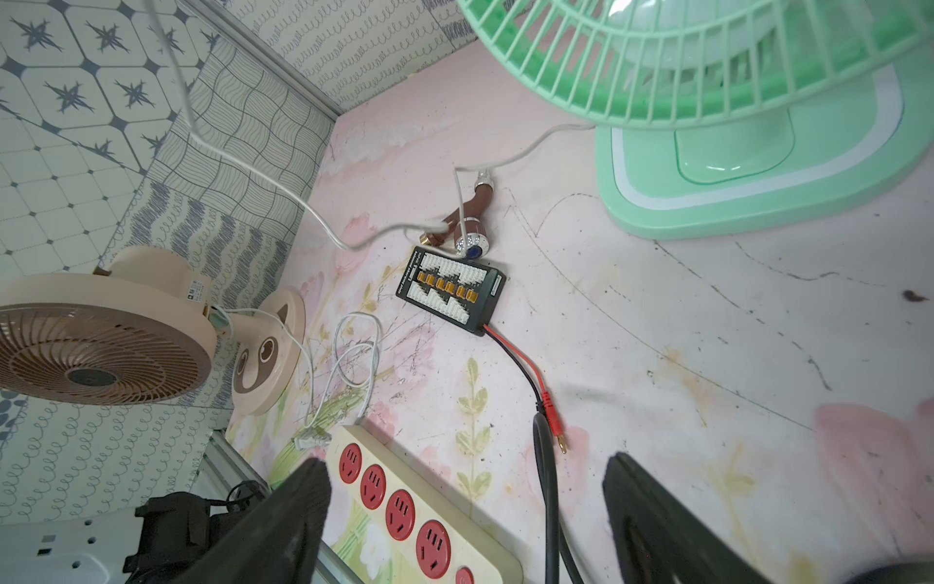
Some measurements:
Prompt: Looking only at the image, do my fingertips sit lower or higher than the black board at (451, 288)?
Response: The fingertips are lower in the image.

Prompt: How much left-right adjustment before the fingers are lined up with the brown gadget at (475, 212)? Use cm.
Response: I'd say 1.2 cm to the right.

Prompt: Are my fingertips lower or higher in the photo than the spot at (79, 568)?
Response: The fingertips are higher in the photo.

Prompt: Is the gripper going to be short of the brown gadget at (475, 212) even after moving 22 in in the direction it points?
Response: no

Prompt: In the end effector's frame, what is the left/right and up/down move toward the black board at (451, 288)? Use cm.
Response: Move 1.5 cm to the left and 7.9 cm down.

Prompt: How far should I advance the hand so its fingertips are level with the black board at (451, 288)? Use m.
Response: About 0.265 m along the axis.

